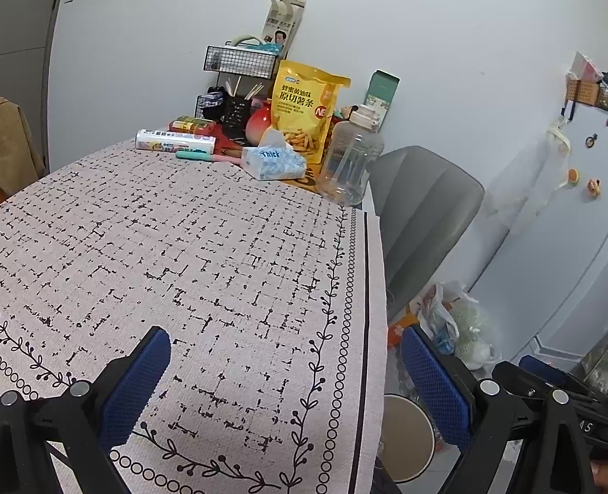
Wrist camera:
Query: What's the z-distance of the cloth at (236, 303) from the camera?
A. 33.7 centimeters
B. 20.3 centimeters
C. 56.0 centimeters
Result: A
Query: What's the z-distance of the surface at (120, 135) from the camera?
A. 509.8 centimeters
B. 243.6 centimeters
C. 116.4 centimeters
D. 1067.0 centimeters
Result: C
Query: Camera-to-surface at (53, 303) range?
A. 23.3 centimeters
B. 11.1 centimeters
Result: A
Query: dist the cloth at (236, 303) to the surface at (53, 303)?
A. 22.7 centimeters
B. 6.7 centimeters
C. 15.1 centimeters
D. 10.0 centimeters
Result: A
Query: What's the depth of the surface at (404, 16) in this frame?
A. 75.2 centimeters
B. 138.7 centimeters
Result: A
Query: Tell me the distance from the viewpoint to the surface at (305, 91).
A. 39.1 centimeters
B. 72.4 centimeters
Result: B
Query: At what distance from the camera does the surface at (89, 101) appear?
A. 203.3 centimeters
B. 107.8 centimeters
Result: B
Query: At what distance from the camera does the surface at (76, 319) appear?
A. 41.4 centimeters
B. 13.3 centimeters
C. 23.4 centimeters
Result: C
